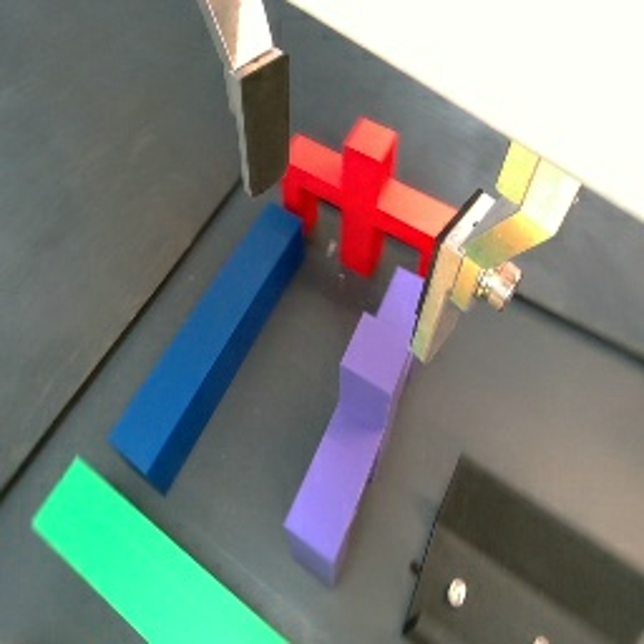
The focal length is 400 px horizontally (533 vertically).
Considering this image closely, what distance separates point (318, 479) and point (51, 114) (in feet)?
0.966

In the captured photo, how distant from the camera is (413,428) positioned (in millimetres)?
300

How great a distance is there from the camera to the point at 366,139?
0.292 meters

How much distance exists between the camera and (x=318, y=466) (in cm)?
22.0

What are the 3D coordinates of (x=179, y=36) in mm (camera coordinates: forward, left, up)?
(378, 130, 210)

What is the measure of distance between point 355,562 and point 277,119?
0.689 feet

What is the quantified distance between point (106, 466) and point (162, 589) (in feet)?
0.337

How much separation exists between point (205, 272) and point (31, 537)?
0.201m

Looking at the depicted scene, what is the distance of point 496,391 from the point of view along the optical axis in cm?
31.1

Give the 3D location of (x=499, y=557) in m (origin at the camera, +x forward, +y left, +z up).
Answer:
(0.250, -0.118, -0.112)

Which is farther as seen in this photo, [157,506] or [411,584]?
[157,506]

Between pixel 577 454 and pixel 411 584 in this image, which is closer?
pixel 411 584

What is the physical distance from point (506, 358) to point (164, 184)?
0.323 meters

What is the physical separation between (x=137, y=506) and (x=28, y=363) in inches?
4.53

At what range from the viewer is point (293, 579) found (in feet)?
0.840

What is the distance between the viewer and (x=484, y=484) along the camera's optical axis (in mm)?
246

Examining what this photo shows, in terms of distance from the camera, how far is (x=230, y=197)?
413 mm

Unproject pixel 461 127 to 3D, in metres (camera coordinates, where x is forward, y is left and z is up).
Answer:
(0.343, -0.129, 0.130)

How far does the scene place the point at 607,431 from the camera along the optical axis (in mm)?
295

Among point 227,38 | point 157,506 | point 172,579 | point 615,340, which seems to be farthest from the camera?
point 615,340

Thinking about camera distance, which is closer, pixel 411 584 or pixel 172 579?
pixel 172 579

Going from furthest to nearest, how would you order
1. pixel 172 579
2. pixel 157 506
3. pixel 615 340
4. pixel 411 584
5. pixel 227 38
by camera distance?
pixel 615 340 → pixel 157 506 → pixel 411 584 → pixel 172 579 → pixel 227 38

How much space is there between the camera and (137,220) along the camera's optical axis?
0.346 metres
